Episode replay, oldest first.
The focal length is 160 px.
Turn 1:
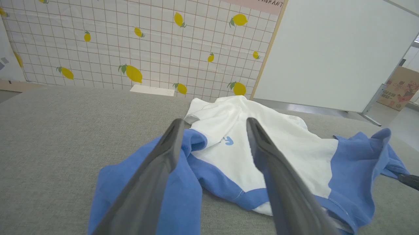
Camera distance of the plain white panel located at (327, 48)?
1047 mm
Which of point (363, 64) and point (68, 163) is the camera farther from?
point (363, 64)
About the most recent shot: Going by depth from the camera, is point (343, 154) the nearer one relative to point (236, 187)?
no
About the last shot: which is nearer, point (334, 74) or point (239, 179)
point (239, 179)
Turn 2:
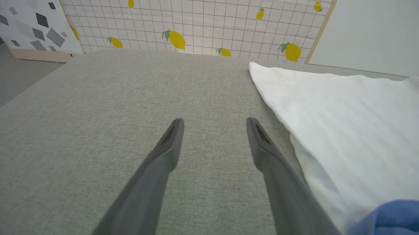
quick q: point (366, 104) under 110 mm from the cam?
no
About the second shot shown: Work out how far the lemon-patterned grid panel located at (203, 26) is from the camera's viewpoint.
774 mm
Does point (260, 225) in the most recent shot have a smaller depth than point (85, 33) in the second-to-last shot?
yes
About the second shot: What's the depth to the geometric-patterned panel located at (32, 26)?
844 mm
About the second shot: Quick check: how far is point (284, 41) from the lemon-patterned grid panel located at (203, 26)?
410 mm
